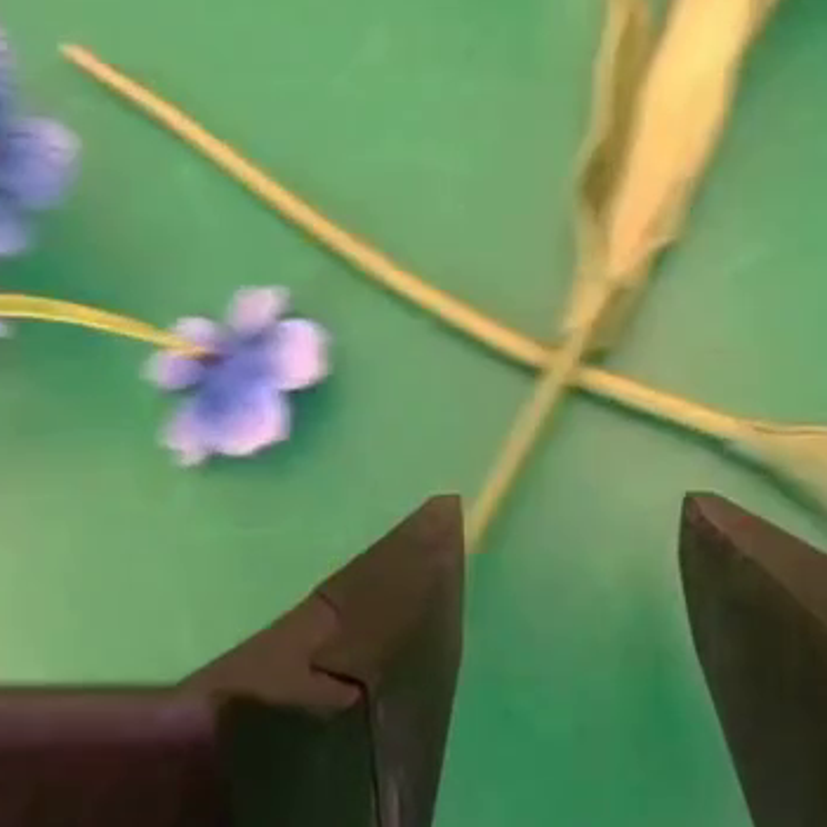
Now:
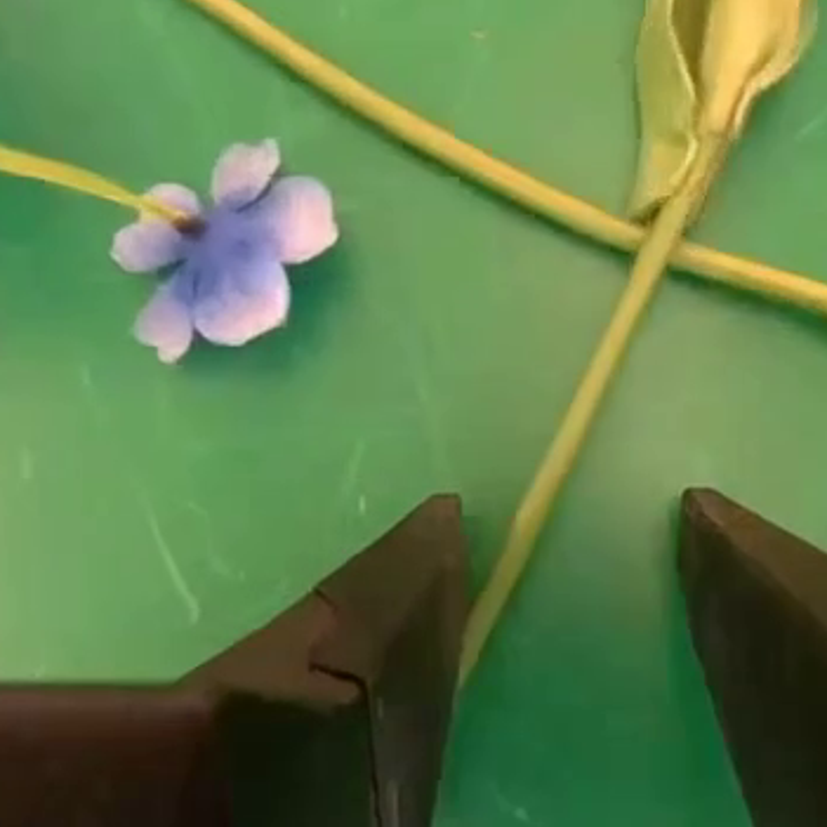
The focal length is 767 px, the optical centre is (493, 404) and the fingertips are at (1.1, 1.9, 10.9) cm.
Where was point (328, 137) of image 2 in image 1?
[322, 281]
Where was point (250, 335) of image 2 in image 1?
[256, 446]
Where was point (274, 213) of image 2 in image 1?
[276, 348]
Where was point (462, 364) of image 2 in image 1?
[422, 470]
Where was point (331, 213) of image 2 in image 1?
[322, 349]
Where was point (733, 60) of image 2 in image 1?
[626, 225]
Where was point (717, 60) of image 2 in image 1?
[613, 224]
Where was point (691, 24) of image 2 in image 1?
[599, 195]
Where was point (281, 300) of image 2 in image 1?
[283, 419]
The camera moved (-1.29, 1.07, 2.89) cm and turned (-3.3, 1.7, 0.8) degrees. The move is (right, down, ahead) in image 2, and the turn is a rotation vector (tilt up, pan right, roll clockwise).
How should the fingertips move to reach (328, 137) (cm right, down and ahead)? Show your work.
In image 1: (322, 281)
Lens distortion: small
With the camera's turn undone = (322, 281) rotated by (3.3, -1.7, -0.8) degrees = (294, 237)
Shift in y = 237 - 137 = 100 px
Pixels from centre = 237 - 404 = -167 px
Depth = (focal length · move down - pixels from centre · move ahead) / shift = (767 · 1.07 - (-167) · 2.89) / 100 = (820.69 - (-482.63)) / 100 = 1303.32 / 100 = 13.0 cm
Right of the camera = (x - centre x) · depth / focal length = (328 - 493) · 13.0 / 767 = -2.8 cm
Down from the camera = (y - centre y) · depth / focal length = (137 - 404) · 13.0 / 767 = -4.5 cm
Offset = (right, down, depth) - fingertips = (-2.8, -4.5, 13.0) - (1.1, 1.9, 10.9) = (-3.9, -6.4, 2.1) cm
Is that point where the fingertips would close? no
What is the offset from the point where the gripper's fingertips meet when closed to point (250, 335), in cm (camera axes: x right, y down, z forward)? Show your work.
In image 1: (256, 446)
Lens distortion: small
With the camera's turn undone = (256, 446) rotated by (3.3, -1.7, -0.8) degrees = (232, 405)
Shift in y = 405 - 335 = 70 px
Pixels from centre = 405 - 404 = 1 px
Depth = (focal length · move down - pixels from centre · move ahead) / shift = (767 · 1.07 - 1 · 2.89) / 70 = (820.69 - 2.89) / 70 = 817.8 / 70 = 11.7 cm
Right of the camera = (x - centre x) · depth / focal length = (250 - 493) · 11.7 / 767 = -3.7 cm
Down from the camera = (y - centre y) · depth / focal length = (335 - 404) · 11.7 / 767 = -1.1 cm
Offset = (right, down, depth) - fingertips = (-3.7, -1.1, 11.7) - (1.1, 1.9, 10.9) = (-4.8, -3.0, 0.8) cm
Is that point where the fingertips would close? no
